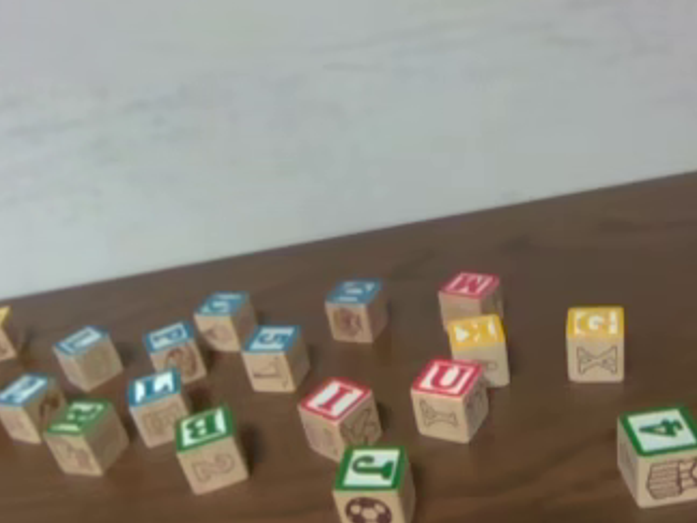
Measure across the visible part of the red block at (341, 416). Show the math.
Real span ≈ 4.2 cm
Opposite edges: (303, 430), (376, 405)
Apparent span = sqrt((376 - 303)^2 + (430 - 405)^2) = 77 px
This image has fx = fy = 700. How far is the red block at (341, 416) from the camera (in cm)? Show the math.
Distance from the camera = focal length * real span / apparent span = 700 * 4.2 / 77 = 38.2 cm
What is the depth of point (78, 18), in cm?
53.1
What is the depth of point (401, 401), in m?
0.405
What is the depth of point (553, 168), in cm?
60.2
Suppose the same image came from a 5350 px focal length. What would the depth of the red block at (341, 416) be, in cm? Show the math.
Distance from the camera = focal length * real span / apparent span = 5350 * 4.2 / 77 = 291.8 cm
